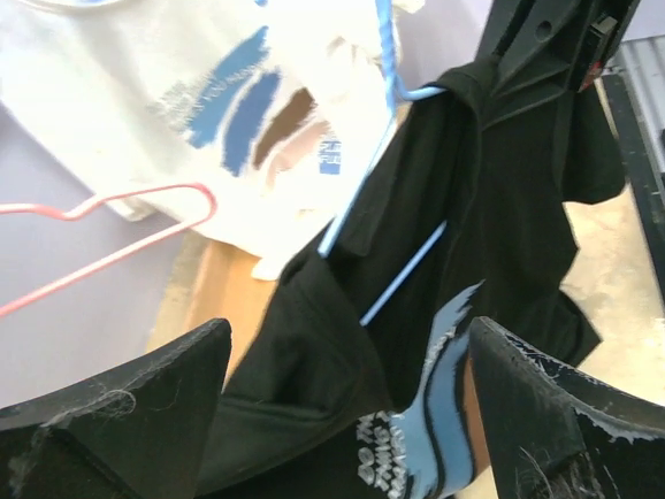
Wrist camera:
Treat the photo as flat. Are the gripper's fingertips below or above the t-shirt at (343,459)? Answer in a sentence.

In the photo, the gripper's fingertips are above the t-shirt at (343,459).

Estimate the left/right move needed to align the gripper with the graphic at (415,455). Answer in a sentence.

Measured left/right from the fingertips, the graphic at (415,455) sits 0.041 metres right.

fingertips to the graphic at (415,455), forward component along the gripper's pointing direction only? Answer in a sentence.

In the gripper's forward direction, the gap from the tips to the graphic at (415,455) measures 0.037 metres.

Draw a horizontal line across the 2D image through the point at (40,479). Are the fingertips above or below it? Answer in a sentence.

The fingertips appear above the point at (40,479) in the 2D image.

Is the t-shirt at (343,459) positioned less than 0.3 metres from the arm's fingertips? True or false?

True

